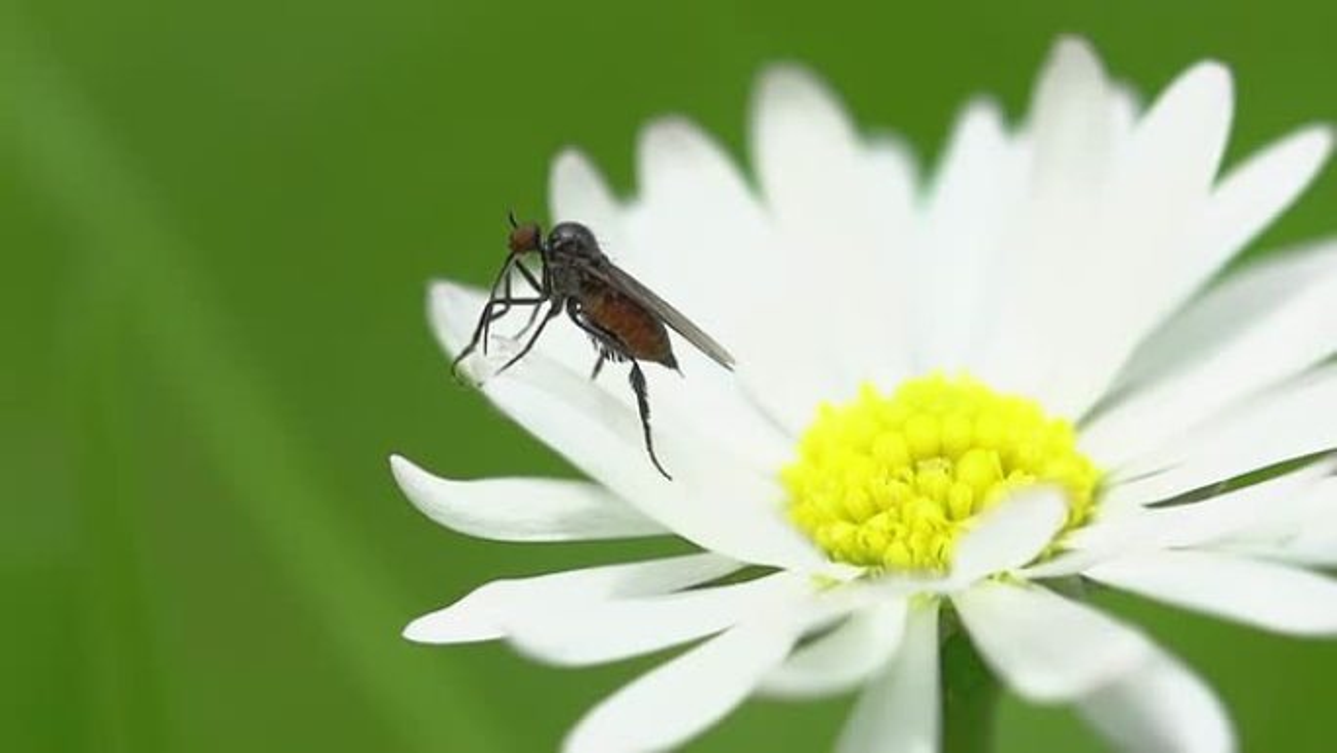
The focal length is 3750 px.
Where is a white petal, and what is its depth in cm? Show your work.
Position in the image: (624, 464)
Edge pixels: (432, 304), (819, 566)
Size in the image = √((819 − 432)² + (566 − 304)²) = 467 px
Real size ≈ 1.0 cm
Distance = focal length × real size ÷ size in the image = 3750 × 1.0 ÷ 467 = 8.0 cm
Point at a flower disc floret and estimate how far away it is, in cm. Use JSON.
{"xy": [927, 470], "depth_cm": 8.5}
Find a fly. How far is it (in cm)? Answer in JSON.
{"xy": [589, 308], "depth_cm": 8.6}
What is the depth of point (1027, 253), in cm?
9.4
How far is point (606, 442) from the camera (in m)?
0.081
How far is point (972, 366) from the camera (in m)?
0.095
